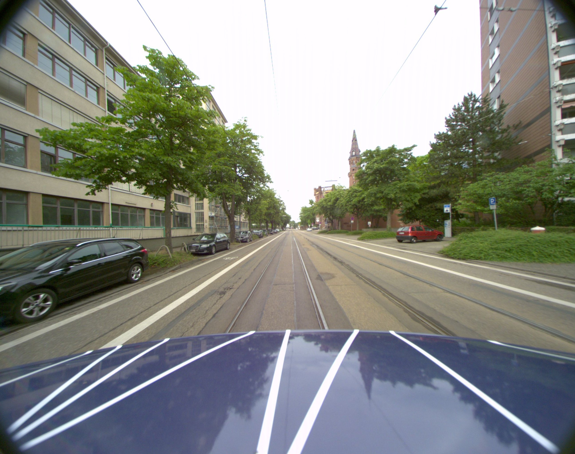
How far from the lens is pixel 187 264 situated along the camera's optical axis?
986 cm

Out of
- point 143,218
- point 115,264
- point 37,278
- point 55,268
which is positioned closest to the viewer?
point 37,278

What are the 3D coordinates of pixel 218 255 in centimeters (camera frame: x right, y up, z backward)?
(-482, -179, -1380)

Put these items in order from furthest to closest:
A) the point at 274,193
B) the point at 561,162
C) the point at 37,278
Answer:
the point at 274,193 > the point at 561,162 > the point at 37,278

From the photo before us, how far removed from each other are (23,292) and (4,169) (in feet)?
57.9

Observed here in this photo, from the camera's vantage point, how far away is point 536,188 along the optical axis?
12248 millimetres

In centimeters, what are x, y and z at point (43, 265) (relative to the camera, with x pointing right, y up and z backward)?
(-656, -98, -540)

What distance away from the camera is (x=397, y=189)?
65.1 ft

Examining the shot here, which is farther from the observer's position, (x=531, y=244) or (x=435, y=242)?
(x=435, y=242)

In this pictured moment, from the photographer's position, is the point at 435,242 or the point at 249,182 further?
the point at 249,182

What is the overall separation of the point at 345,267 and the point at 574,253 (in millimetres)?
8131

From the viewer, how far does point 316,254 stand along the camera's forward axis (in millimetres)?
11862

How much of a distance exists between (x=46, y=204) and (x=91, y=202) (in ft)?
11.1

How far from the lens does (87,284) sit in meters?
4.96

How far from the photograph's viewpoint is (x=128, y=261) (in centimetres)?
632

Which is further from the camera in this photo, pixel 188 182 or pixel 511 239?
pixel 188 182

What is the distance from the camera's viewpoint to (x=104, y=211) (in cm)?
2061

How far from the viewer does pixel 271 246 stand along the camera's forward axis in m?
17.9

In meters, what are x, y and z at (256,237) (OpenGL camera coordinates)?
(-4.92, -1.24, -30.73)

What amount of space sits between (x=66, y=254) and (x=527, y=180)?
22.7 m

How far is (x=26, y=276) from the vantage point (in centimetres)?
397

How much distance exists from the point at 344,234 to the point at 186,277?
34233 mm

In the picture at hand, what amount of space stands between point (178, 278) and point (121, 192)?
2177 centimetres
